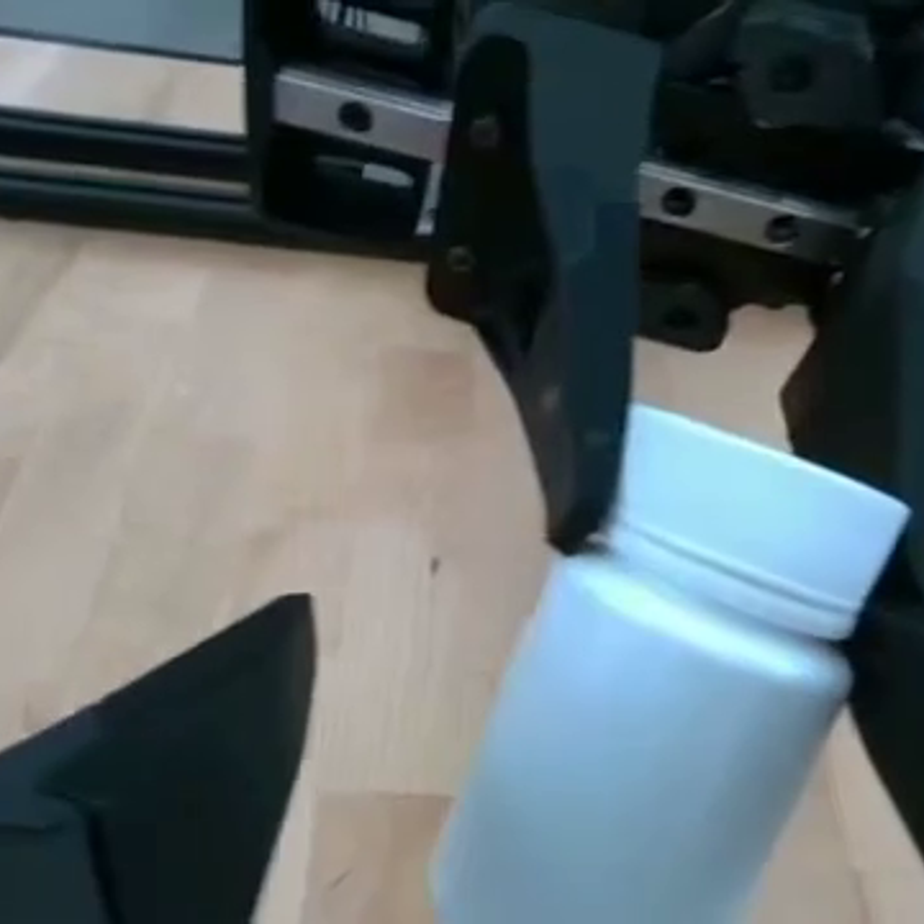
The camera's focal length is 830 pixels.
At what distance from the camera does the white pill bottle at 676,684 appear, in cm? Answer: Its depth is about 8.8 cm.
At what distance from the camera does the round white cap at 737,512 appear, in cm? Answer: Its depth is about 8.8 cm.
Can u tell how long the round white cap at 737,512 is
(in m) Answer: It comes to about 0.030 m.
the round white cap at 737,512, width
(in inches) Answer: Roughly 0.6 in.
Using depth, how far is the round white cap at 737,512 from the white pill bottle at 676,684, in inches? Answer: About 0.8 in.
